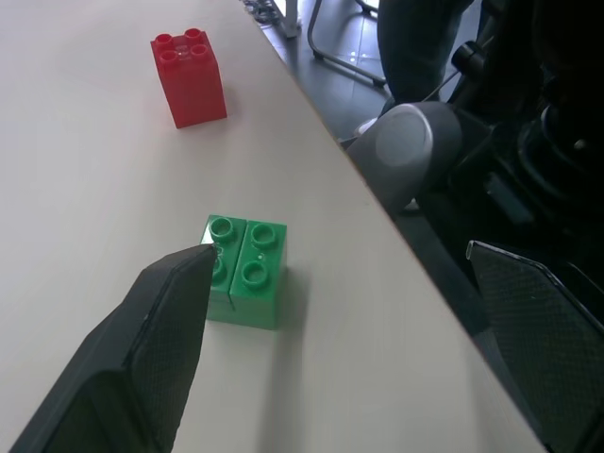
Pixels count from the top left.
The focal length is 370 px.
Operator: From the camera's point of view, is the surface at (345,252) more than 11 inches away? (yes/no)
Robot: No.
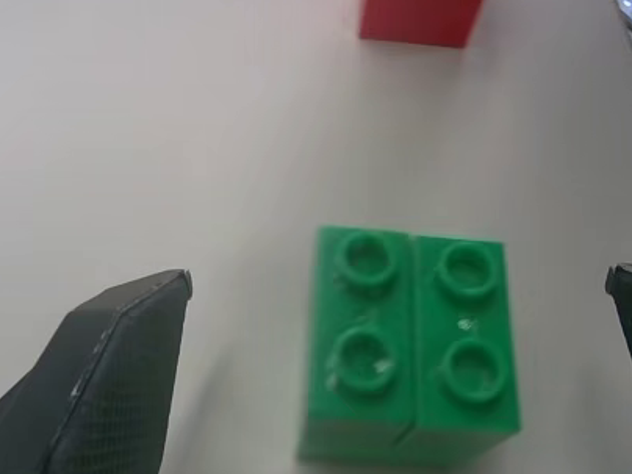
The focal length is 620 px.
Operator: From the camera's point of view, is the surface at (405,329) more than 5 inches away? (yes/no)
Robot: No.
